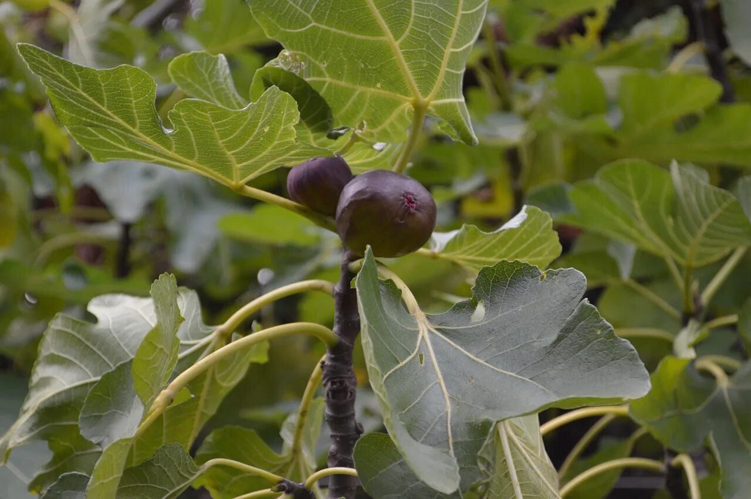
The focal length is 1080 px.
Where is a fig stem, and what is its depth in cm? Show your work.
Location: (342, 383)
Edges: (340, 496), (344, 251)
Size in pixels = sqrt((344 - 340)**2 + (496 - 251)**2) = 245 px
Actual size ~ 11.5 cm
Depth = focal length * actual size / size in pixels = 1080 * 11.5 / 245 = 50.7 cm
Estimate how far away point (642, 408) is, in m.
0.598
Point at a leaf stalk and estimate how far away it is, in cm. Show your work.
Location: (268, 300)
Edges: (214, 330), (327, 281)
Size in pixels = sqrt((327 - 214)**2 + (330 - 281)**2) = 123 px
Actual size ~ 5.9 cm
Depth = focal length * actual size / size in pixels = 1080 * 5.9 / 123 = 51.8 cm
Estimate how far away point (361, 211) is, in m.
0.466
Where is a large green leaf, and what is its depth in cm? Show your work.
Location: (195, 123)
Edges: (21, 53), (325, 155)
Size in pixels = sqrt((325 - 21)**2 + (155 - 53)**2) = 321 px
Actual size ~ 13.8 cm
Depth = focal length * actual size / size in pixels = 1080 * 13.8 / 321 = 46.4 cm
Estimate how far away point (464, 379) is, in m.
0.442
